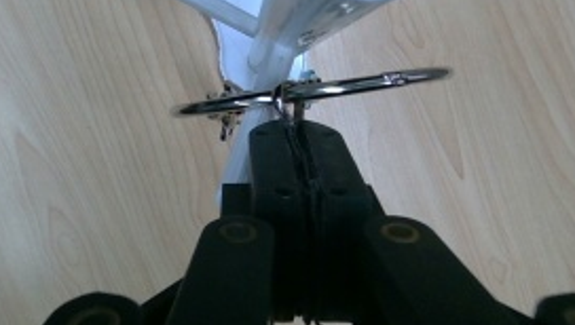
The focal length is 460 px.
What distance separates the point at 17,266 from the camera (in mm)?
312

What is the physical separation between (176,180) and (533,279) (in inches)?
10.58

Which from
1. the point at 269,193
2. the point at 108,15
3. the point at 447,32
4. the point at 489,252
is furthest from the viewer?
the point at 489,252

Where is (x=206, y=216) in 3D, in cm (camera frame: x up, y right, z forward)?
(-3.7, -5.7, 32.1)

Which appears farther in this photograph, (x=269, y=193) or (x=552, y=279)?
(x=552, y=279)

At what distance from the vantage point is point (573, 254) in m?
0.356

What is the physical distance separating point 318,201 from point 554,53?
12.56 inches

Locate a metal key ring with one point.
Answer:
(354,85)

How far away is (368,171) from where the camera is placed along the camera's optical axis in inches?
12.98

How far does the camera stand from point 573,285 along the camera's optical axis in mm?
360

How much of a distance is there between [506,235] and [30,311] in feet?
1.126

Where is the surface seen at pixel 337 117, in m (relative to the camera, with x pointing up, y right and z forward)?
(0.032, 0.034, 0.321)

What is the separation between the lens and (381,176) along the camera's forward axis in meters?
0.331

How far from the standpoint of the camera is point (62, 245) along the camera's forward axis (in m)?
0.313

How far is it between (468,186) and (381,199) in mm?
63

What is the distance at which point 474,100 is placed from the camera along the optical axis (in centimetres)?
33.0

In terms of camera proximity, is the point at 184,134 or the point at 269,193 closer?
the point at 269,193

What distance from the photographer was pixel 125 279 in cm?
32.1
